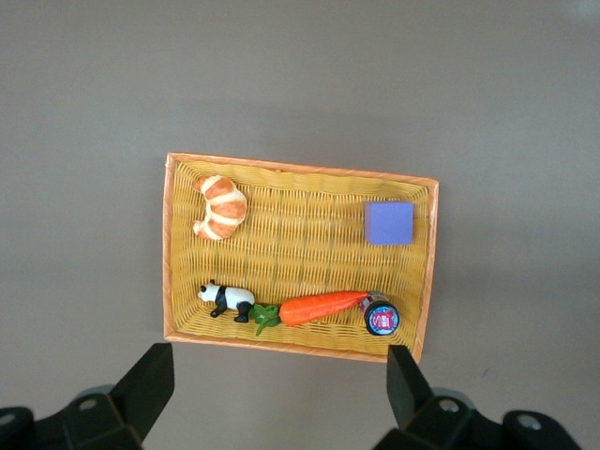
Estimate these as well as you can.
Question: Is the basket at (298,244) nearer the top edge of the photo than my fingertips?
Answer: yes

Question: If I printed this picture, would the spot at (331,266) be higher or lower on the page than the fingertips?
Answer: higher

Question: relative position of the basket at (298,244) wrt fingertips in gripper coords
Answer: right by 0.2 centimetres; up by 0.0 centimetres; forward by 42.9 centimetres

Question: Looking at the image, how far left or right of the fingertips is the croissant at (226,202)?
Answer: left by 10.4 centimetres

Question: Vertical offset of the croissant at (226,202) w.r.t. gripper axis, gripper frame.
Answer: up by 6.9 centimetres

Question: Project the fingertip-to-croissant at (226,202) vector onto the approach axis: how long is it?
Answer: 38.1 centimetres

